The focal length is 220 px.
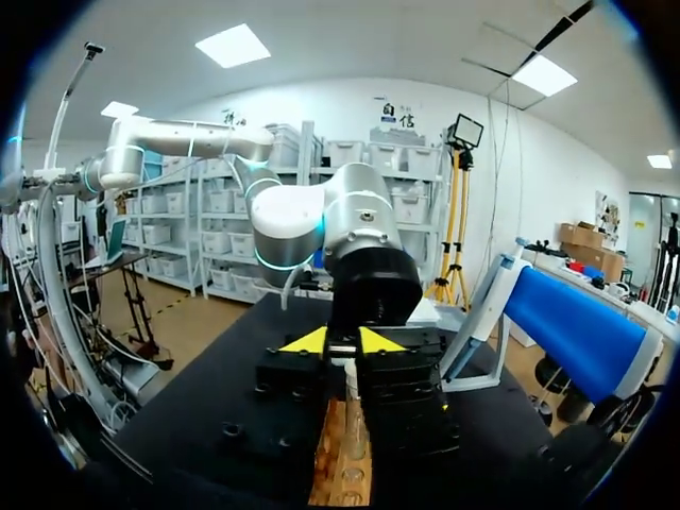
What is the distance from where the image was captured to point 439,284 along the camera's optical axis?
64.94 inches

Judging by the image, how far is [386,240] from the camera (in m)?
0.235

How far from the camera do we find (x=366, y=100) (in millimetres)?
2092

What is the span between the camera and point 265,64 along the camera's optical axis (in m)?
1.706

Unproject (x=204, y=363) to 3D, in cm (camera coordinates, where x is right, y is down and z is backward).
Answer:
(-29.2, 24.1, -35.4)

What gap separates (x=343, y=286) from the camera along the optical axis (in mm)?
149

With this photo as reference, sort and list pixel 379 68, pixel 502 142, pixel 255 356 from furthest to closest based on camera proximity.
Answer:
pixel 502 142 > pixel 379 68 > pixel 255 356

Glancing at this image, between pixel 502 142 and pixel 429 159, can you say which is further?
pixel 502 142

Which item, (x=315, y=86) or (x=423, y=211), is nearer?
(x=423, y=211)

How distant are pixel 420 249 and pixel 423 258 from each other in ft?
0.362

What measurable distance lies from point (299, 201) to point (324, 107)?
2406 mm

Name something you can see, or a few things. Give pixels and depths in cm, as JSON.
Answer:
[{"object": "tube", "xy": [355, 415], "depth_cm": 21.0}]

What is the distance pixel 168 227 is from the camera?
2.433 m

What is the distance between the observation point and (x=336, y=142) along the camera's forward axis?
1.694 metres

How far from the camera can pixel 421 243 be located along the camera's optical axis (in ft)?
7.471

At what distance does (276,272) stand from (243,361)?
0.234m

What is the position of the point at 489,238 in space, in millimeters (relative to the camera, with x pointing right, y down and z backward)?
(1647, -111, -2171)

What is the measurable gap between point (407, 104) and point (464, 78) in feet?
2.563
